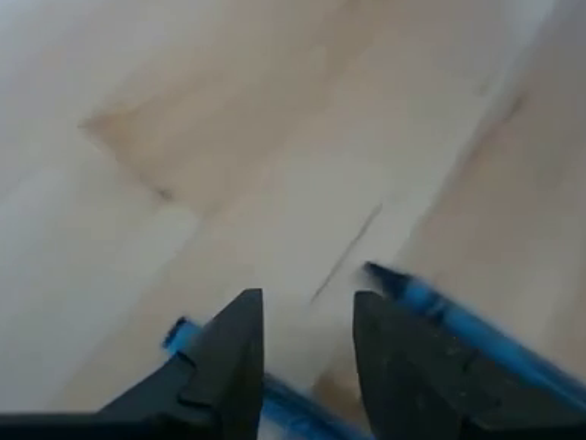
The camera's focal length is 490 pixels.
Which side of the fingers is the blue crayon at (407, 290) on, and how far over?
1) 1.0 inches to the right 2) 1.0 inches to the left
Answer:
1
